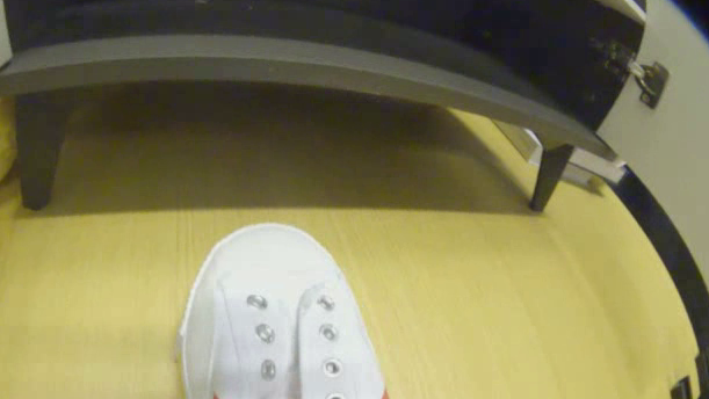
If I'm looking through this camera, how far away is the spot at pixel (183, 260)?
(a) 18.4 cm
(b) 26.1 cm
(a) 18.4 cm
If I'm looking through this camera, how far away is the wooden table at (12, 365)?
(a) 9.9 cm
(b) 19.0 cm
(a) 9.9 cm
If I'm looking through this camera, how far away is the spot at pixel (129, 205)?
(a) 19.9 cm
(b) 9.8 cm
(a) 19.9 cm
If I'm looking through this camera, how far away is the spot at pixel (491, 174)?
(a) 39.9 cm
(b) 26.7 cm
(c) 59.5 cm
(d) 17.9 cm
(a) 39.9 cm
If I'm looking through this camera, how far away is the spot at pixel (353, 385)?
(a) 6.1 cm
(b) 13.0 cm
(b) 13.0 cm
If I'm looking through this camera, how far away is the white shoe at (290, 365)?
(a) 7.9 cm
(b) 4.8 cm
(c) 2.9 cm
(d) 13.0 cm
(d) 13.0 cm
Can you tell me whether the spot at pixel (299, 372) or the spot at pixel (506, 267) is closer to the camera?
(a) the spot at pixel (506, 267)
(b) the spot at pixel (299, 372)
(b) the spot at pixel (299, 372)
